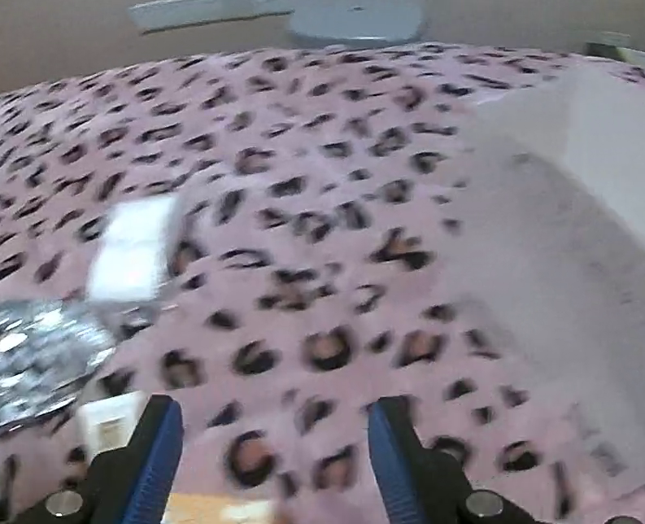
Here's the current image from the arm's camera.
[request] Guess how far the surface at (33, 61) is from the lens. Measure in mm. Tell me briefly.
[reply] From the viewpoint of this photo, the surface at (33, 61) is 1282mm away.
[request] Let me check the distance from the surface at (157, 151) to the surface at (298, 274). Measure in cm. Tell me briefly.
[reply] The 3D distance between the surface at (157, 151) and the surface at (298, 274) comes to 24.2cm.
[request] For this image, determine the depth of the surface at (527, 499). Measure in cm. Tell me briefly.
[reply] The surface at (527, 499) is at a depth of 26.3cm.
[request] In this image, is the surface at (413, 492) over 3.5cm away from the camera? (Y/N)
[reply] Y
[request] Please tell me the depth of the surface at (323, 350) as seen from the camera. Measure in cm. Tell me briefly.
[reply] From the lens, the surface at (323, 350) is about 34.0cm away.
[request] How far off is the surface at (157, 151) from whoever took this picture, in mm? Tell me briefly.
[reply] The surface at (157, 151) lies at roughly 510mm from the camera.
